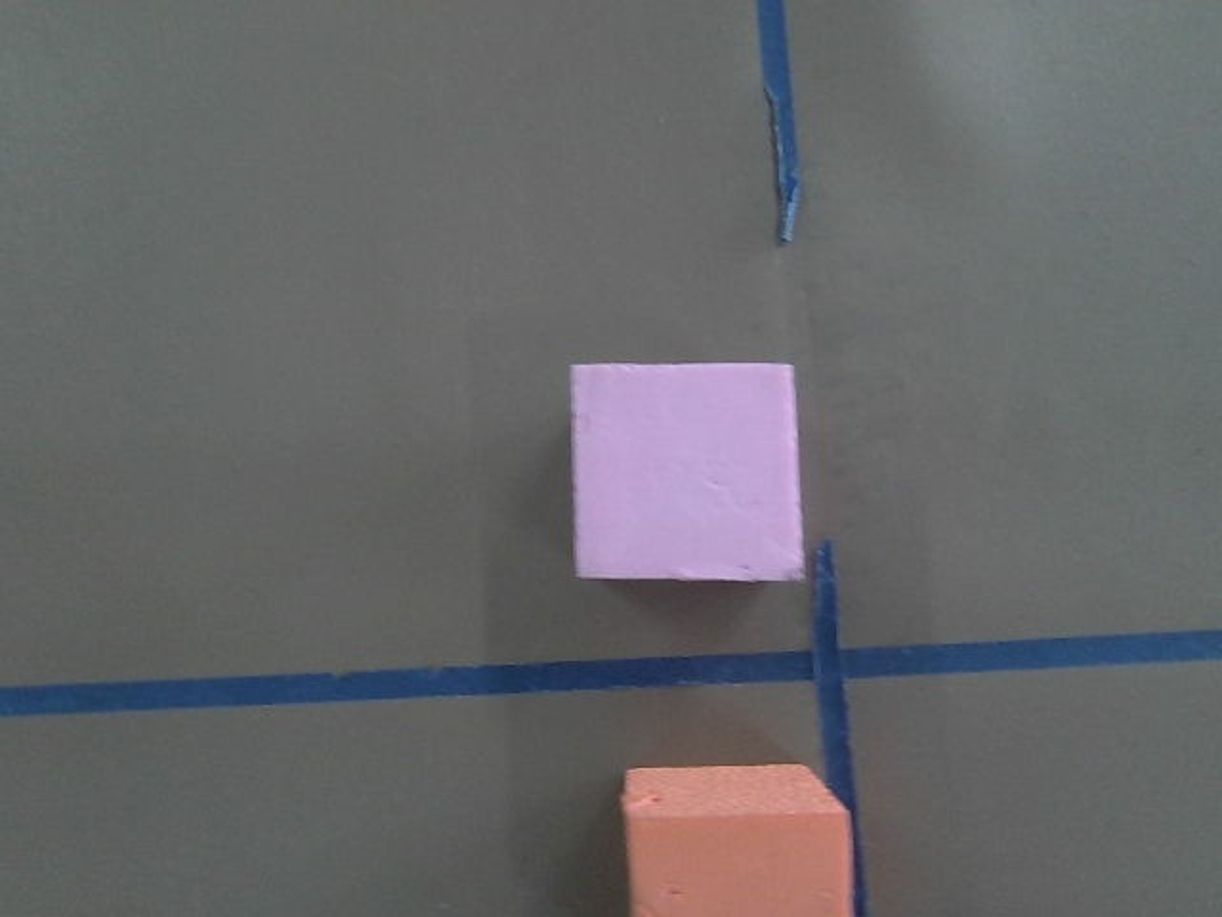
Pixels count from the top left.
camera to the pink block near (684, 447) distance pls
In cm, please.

24.7

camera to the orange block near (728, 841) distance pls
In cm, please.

23.6

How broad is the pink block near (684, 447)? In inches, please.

2.4

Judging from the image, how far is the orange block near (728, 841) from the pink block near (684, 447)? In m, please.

0.106

